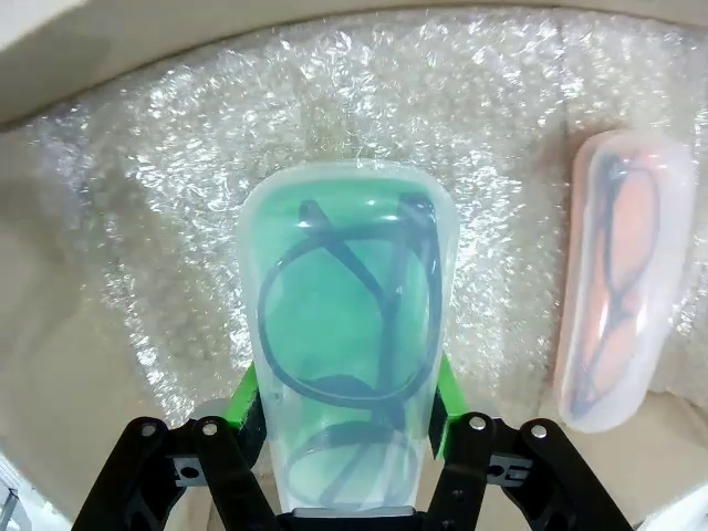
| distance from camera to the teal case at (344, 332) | 11 centimeters |
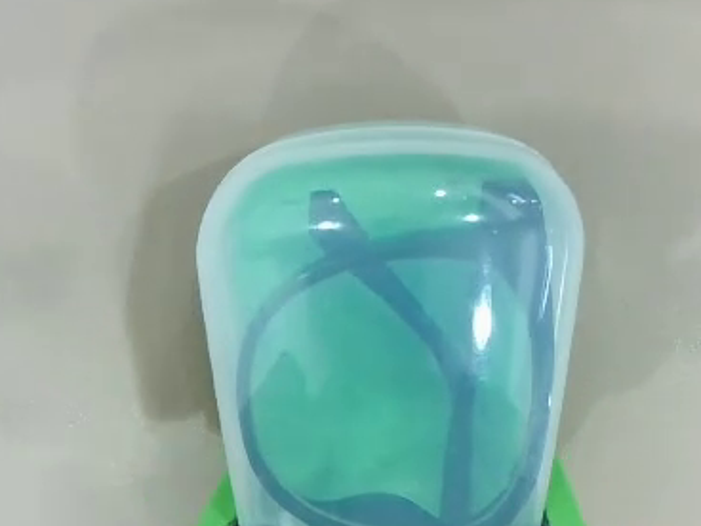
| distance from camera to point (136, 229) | 13 centimeters |
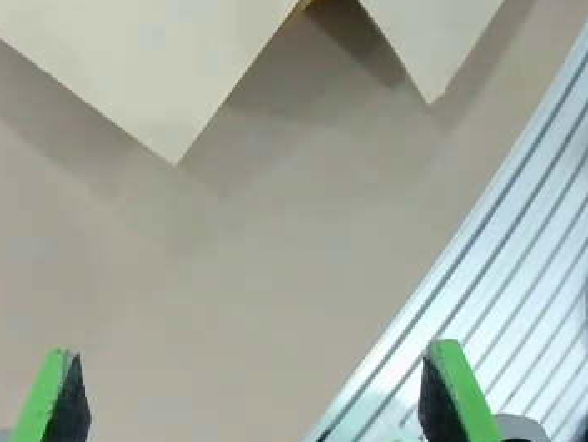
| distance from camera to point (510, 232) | 60 centimeters |
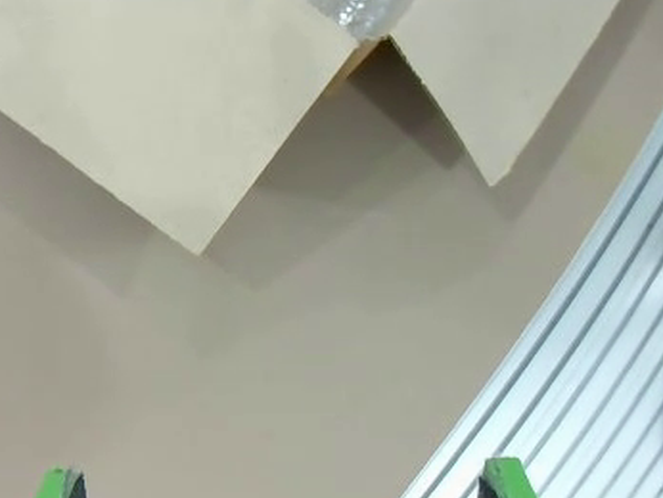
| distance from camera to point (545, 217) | 43 centimeters |
